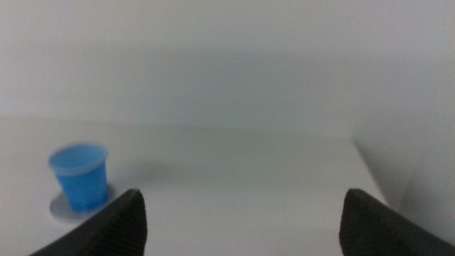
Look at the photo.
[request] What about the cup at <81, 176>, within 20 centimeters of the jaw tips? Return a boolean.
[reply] False
